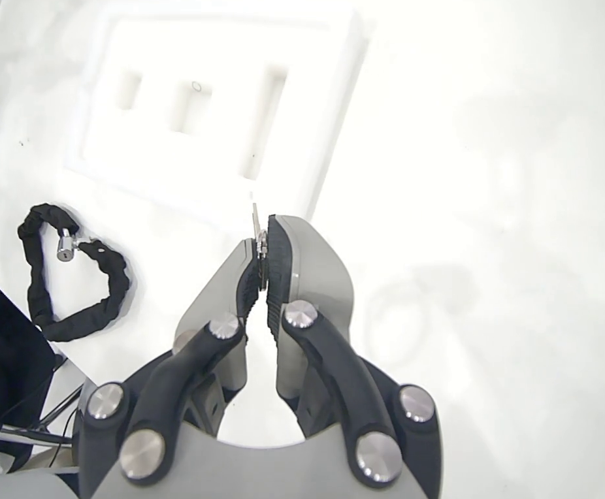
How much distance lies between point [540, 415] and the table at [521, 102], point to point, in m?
0.236 m
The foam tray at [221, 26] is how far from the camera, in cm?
About 28.5 cm from the camera.
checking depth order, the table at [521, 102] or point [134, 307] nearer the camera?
Should be the table at [521, 102].
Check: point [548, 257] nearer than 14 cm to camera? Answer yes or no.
No.
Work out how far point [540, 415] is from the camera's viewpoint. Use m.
About 0.240 m from the camera.
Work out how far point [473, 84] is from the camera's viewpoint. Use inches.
The depth is 9.8 in.
